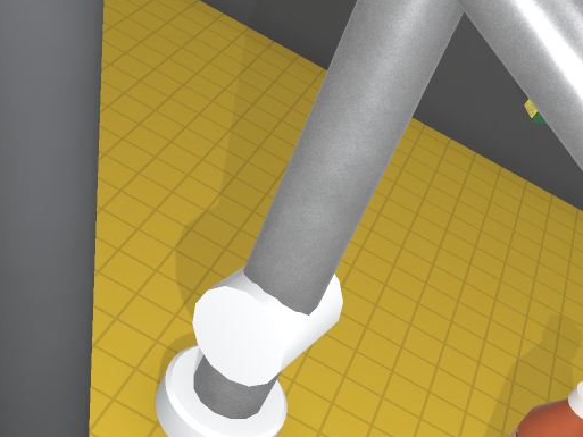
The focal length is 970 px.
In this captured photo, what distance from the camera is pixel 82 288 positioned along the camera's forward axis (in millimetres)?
409

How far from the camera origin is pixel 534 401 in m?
0.958

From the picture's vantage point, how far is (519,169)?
131.3 cm

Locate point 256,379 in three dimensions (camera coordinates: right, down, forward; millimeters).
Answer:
(-25, 115, 686)

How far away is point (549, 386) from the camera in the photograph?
0.986 m

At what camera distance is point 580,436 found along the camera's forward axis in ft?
2.402

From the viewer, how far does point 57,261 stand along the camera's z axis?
0.383 metres

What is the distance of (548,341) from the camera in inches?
41.22

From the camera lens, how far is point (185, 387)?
2.455ft

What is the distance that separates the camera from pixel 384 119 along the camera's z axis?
0.586 m
